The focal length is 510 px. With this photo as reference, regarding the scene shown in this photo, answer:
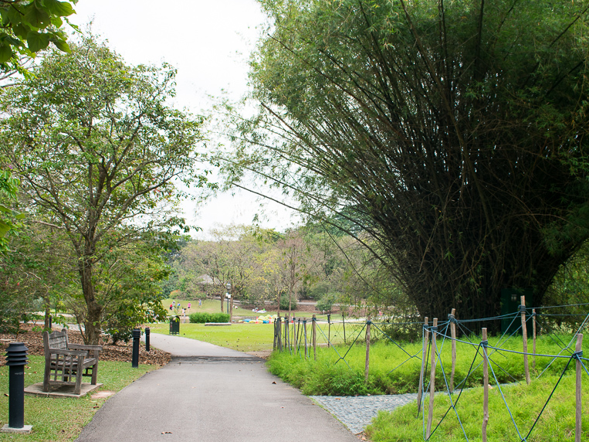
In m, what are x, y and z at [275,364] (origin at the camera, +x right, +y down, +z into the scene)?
(-0.36, 2.70, 9.59)

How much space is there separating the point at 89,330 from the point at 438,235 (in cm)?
768

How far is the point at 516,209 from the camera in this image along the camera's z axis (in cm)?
840

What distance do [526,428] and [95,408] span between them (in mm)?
4542

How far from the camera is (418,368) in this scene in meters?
6.93

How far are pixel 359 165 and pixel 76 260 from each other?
5865 millimetres

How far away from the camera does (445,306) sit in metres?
8.97

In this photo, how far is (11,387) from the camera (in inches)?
184

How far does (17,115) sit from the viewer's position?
951 centimetres

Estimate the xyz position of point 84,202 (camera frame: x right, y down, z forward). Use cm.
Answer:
(-427, -39, 1045)

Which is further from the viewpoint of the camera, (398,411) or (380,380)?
(380,380)

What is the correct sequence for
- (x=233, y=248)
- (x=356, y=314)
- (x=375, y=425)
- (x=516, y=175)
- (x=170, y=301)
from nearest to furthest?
1. (x=375, y=425)
2. (x=516, y=175)
3. (x=356, y=314)
4. (x=233, y=248)
5. (x=170, y=301)

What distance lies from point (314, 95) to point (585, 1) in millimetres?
3880

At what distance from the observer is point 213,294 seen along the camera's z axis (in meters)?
39.0

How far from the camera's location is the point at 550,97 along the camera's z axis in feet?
23.8

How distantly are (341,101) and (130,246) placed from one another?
572 cm

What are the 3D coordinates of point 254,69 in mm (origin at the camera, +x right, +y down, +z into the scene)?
(-742, -2812, 9458)

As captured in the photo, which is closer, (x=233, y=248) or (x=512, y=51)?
(x=512, y=51)

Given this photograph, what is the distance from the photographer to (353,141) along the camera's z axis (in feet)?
28.1

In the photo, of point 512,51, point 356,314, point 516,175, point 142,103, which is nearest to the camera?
point 512,51

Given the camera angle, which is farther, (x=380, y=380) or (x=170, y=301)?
(x=170, y=301)

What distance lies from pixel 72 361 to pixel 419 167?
5998 millimetres

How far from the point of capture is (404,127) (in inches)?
324
